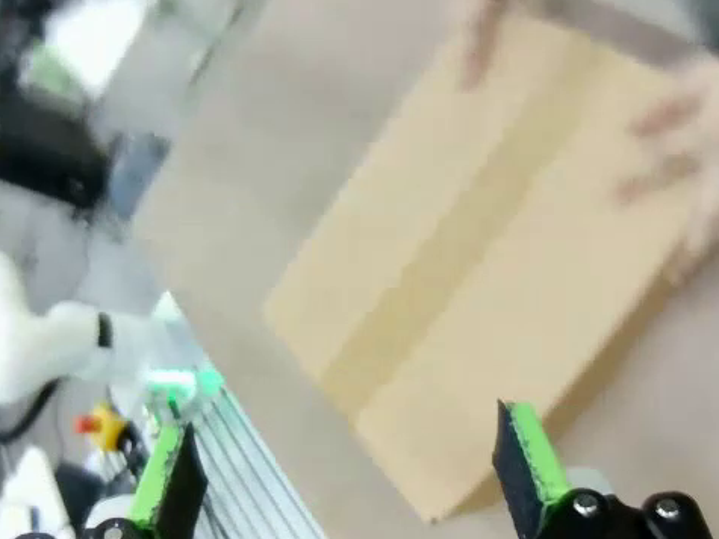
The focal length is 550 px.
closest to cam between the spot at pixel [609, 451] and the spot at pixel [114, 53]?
It's the spot at pixel [609, 451].
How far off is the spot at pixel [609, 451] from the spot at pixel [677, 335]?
That's roughly 10.6cm.
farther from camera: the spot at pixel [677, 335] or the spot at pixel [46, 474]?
It would be the spot at pixel [46, 474].
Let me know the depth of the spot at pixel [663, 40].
Roughly 43.2cm from the viewpoint.
